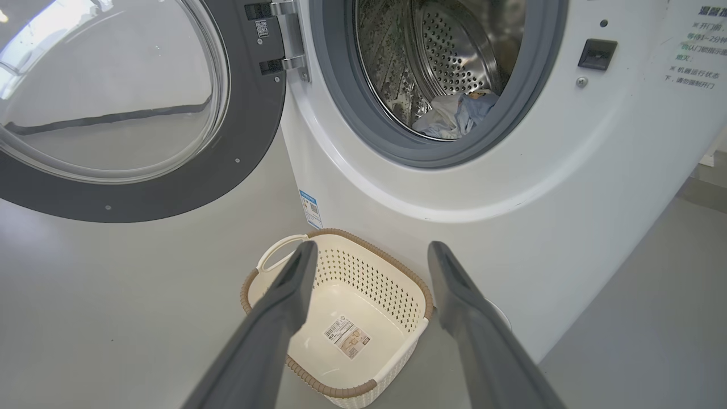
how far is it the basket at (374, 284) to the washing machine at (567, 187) 36.2 centimetres
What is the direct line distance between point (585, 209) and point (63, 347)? 87.4 centimetres
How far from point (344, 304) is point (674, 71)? 52.8 centimetres
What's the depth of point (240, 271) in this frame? 63.1 centimetres
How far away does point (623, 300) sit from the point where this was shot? 50.6 centimetres
